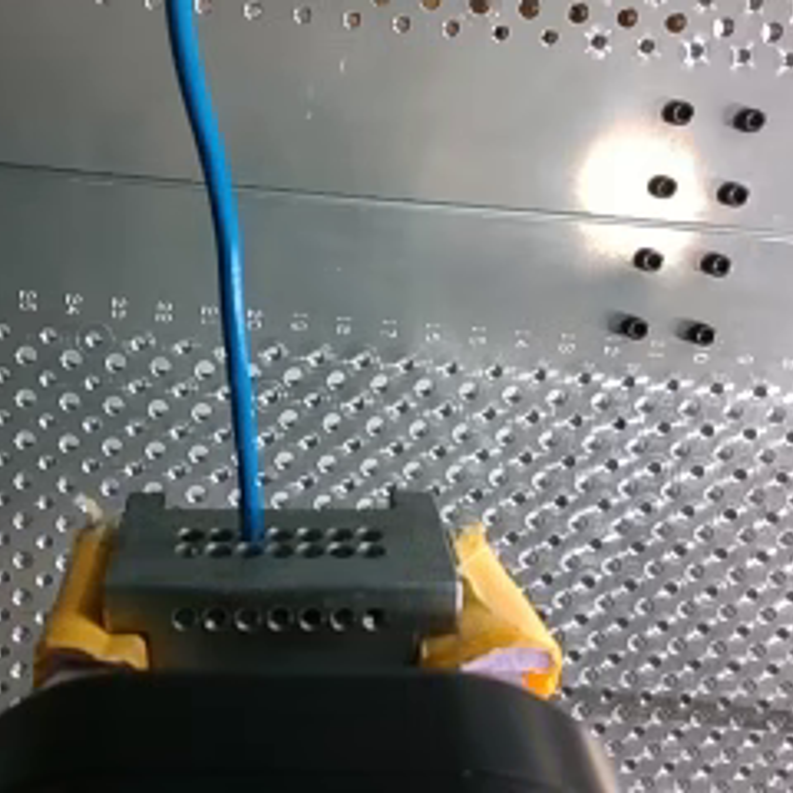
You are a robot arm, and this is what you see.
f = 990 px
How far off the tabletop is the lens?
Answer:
17.0 inches
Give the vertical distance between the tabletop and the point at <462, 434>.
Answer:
0.0 inches
